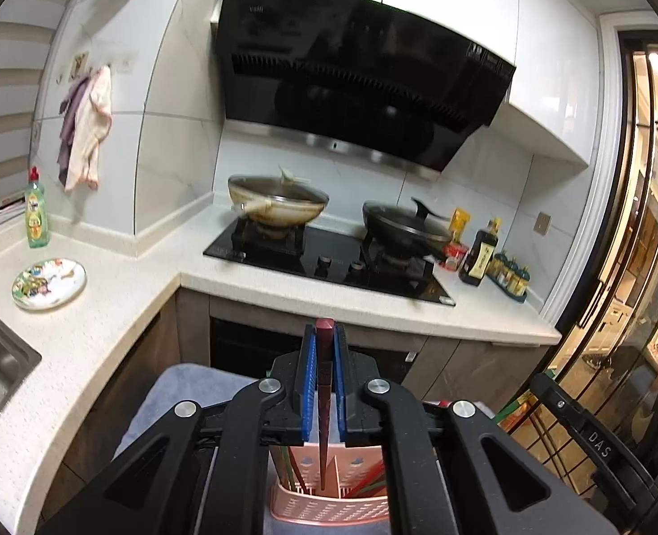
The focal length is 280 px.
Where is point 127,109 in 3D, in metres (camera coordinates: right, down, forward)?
(-0.460, -0.359, 0.425)

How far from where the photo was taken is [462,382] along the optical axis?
0.834 meters

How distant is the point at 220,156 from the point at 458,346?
3.725ft

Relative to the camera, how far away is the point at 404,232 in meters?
0.781

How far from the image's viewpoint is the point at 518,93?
0.582 meters

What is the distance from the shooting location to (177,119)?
23.60 inches

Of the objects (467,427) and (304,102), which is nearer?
(467,427)

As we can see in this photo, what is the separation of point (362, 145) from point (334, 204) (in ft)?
0.917

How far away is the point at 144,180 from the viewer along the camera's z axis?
0.539m

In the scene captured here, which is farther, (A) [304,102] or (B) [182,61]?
(A) [304,102]

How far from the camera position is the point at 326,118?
88.7 centimetres

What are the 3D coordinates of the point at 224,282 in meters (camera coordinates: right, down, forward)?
(-0.242, 0.036, 0.609)

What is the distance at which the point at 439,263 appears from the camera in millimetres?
1106

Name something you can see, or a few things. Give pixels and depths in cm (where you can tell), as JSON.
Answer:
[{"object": "pink perforated utensil holder", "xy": [328, 505]}, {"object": "lidded pan", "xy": [406, 227], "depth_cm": 77.5}, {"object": "wok", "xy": [277, 200], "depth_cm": 70.3}, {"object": "soap bottle", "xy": [37, 214]}, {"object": "plate", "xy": [48, 276]}, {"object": "dark red chopstick", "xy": [324, 418]}]

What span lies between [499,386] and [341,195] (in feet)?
3.405

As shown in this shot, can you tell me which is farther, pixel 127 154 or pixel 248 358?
pixel 248 358

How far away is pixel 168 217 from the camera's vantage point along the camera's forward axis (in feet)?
2.383

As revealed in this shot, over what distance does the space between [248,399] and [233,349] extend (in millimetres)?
718
